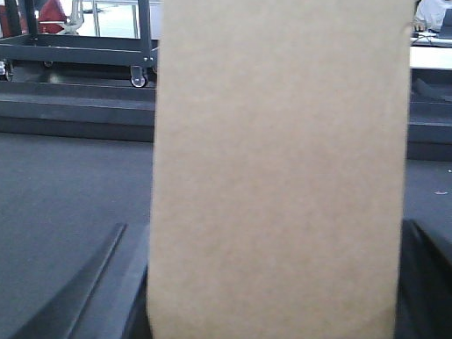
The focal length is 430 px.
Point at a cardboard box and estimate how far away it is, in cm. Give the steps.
Location: (276, 155)
Opposite edges: (155, 139), (405, 151)
Size in the image = sqrt((405 - 155)^2 + (151 - 139)^2) = 250 px
True size: about 4.9 cm
Distance = focal length * true size / size in the image = 430 * 4.9 / 250 = 8.4 cm
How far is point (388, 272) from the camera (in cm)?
8.4
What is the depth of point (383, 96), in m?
0.083
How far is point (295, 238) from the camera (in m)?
0.084
